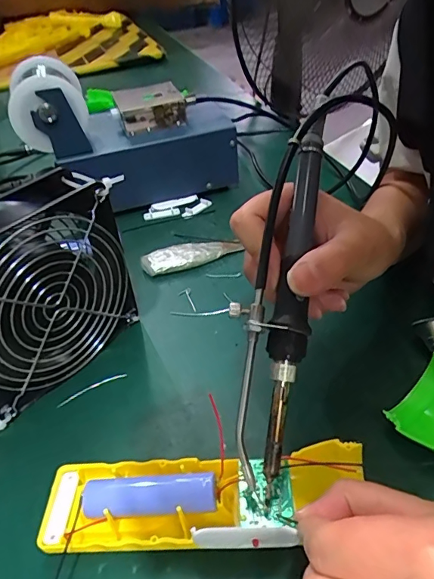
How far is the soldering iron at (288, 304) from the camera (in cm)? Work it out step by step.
Edges: (316, 100), (273, 482)
True span across the line of sight: about 19.5 cm
Span in pixels = sqrt((316 - 273)^2 + (482 - 100)^2) = 384 px
Focal length: about 450 px
Distance from the camera = focal length * true span / span in pixels = 450 * 19.5 / 384 = 22.9 cm
